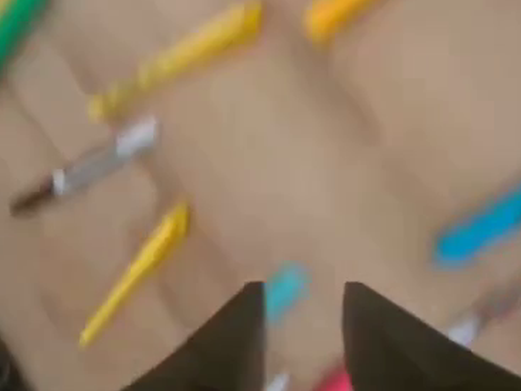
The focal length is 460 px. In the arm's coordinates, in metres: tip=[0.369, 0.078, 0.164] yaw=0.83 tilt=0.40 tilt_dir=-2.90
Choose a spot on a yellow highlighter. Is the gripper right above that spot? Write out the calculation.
Yellow highlighter: pixel (331, 12)
Going straight down, the gripper lands at: (378, 214)
Gap right in the image ≈ -0.027 m
Gap up in the image ≈ 0.111 m
Image right, in the arm's axes = (cos(yaw), sin(yaw)) = (cos(0.83), sin(0.83)) = (0.675, 0.738)
Image up, in the arm's axes = (-sin(yaw), cos(yaw)) = (-0.738, 0.675)
Move = gap right · image right + gap up · image up = -0.027 · (0.675, 0.738) + 0.111 · (-0.738, 0.675) = (-0.100, 0.055) m
Goal = tip + move = (0.369, 0.078) + (-0.100, 0.055) = (0.269, 0.133) m
Length of the move = √((-0.100)² + 0.055²) = 0.114 m
Lined up (within 0.02 m)? 0.114 ≥ 0.02, so no
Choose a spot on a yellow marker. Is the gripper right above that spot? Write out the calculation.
Yellow marker: pixel (171, 232)
Going straight down, the gripper lands at: (378, 214)
Gap right in the image ≈ -0.131 m
Gap up in the image ≈ -0.015 m
Image right, in the arm's axes = (cos(yaw), sin(yaw)) = (cos(0.83), sin(0.83)) = (0.675, 0.738)
Image up, in the arm's axes = (-sin(yaw), cos(yaw)) = (-0.738, 0.675)
Move = gap right · image right + gap up · image up = -0.131 · (0.675, 0.738) + (-0.015) · (-0.738, 0.675) = (-0.077, -0.107) m
Goal = tip + move = (0.369, 0.078) + (-0.077, -0.107) = (0.292, -0.029) m
Length of the move = √((-0.077)² + (-0.107)²) = 0.132 m
Lined up (within 0.02 m)? 0.132 ≥ 0.02, so no
